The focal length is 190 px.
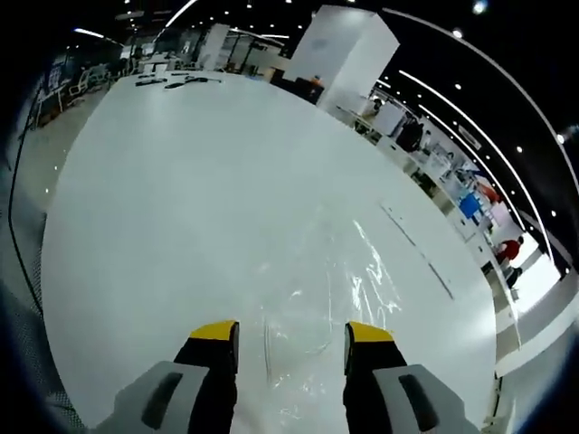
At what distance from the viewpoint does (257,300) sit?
0.16 m

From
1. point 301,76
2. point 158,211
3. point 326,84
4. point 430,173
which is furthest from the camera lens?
point 301,76

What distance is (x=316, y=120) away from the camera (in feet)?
2.36

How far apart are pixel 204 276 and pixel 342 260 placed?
0.17m

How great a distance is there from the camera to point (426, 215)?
0.55m

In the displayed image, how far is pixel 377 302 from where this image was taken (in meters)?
0.22

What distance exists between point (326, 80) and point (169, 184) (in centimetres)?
279.6

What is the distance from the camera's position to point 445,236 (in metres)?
0.53

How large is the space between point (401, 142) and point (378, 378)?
2.57 m

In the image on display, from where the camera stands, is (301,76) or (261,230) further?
(301,76)

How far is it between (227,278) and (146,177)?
0.18 meters

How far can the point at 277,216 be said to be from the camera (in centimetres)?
24.3

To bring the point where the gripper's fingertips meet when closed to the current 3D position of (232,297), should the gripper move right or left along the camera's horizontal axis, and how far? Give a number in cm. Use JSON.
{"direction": "left", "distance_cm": 6.2}

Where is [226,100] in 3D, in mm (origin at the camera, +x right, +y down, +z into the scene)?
(-215, -443, 506)

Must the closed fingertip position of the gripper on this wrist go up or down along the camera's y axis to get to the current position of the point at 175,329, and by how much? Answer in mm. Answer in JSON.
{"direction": "down", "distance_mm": 22}

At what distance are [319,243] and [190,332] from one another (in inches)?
7.08

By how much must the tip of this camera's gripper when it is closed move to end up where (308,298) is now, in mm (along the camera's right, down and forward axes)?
(7, 12, 58)

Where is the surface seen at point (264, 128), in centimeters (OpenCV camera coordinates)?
(-6.5, -25.9, 42.7)

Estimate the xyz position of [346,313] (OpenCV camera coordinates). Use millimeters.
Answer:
(62, 89, 191)

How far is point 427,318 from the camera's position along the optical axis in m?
0.23

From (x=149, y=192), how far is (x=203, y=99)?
471mm

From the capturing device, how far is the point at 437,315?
0.816ft

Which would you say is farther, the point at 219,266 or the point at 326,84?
the point at 326,84

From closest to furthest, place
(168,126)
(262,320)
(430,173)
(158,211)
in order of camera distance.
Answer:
(262,320), (158,211), (168,126), (430,173)

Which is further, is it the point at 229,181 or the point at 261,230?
the point at 229,181

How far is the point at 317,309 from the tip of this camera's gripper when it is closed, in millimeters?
60

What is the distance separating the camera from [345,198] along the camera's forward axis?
13.71 inches
